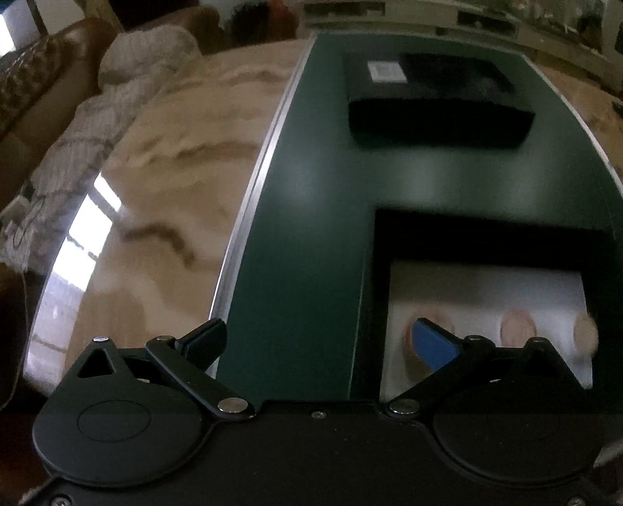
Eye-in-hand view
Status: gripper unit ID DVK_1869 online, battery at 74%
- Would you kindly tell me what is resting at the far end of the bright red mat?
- The mat is actually dark green; a black box rests there.
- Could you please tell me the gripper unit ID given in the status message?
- DVK_1869
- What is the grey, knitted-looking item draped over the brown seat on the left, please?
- A blanket or throw
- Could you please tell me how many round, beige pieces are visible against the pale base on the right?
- Three
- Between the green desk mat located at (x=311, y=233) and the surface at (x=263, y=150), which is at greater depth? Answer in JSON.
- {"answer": "surface at (x=263, y=150)"}
